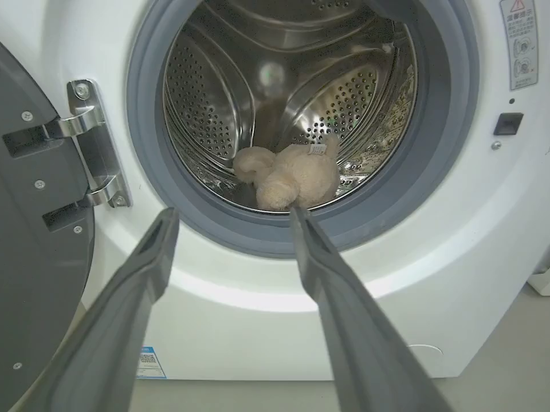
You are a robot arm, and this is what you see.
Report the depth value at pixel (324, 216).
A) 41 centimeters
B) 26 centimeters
A) 41 centimeters
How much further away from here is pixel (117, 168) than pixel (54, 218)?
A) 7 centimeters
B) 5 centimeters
B) 5 centimeters
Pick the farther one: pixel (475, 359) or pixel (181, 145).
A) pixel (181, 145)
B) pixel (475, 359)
B) pixel (475, 359)
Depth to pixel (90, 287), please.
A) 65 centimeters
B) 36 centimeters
B) 36 centimeters
